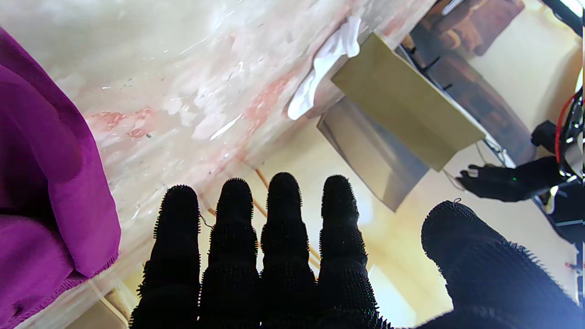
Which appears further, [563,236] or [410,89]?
[563,236]

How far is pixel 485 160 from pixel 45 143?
1262 millimetres

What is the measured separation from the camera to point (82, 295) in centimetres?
37.0

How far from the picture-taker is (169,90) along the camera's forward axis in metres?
0.160

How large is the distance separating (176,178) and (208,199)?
0.240 meters

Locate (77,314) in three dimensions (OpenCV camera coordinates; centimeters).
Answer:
(-37.6, 26.2, 43.7)

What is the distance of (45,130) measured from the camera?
9.5 centimetres

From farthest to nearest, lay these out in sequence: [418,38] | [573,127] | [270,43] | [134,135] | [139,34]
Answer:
[418,38] → [573,127] → [270,43] → [134,135] → [139,34]

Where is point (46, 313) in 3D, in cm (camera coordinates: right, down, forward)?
(-30.3, 18.3, 30.6)

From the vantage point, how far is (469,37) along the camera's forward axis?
4.924ft

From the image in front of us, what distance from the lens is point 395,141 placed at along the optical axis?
2.827 ft

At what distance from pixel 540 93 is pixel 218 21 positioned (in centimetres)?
218.1

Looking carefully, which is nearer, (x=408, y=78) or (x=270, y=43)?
(x=270, y=43)

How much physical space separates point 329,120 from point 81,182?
28.54 inches

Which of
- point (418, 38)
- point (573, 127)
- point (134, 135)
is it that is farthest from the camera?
point (418, 38)

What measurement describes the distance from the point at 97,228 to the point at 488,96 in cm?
179.2

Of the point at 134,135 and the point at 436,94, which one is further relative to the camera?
the point at 436,94

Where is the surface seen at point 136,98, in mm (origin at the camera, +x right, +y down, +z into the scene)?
(-87, -40, 143)

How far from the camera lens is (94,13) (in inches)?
3.69

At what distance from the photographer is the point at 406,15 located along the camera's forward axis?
0.537 metres

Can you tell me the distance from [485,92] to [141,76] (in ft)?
5.759

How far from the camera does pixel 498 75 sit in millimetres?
1473

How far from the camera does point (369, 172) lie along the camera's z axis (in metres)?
0.799
